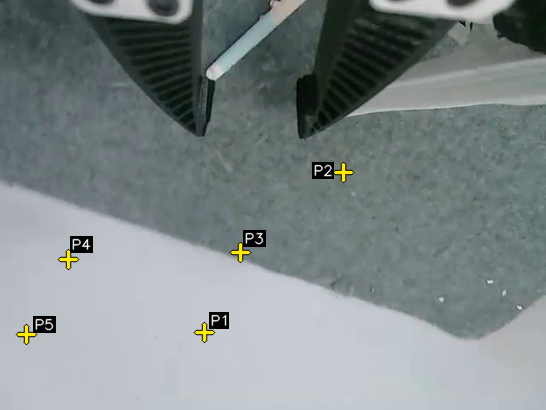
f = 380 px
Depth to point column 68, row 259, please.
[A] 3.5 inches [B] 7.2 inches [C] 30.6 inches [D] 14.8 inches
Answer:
D
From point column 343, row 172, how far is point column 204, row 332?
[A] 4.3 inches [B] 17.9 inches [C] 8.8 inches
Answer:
C
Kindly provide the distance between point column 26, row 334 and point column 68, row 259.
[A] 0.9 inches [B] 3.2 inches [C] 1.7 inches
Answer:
B
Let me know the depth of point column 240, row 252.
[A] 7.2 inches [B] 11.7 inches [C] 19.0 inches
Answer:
C
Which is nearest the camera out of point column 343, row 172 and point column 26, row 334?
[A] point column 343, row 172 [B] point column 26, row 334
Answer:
B
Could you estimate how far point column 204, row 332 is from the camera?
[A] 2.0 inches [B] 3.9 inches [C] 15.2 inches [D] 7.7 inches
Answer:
C
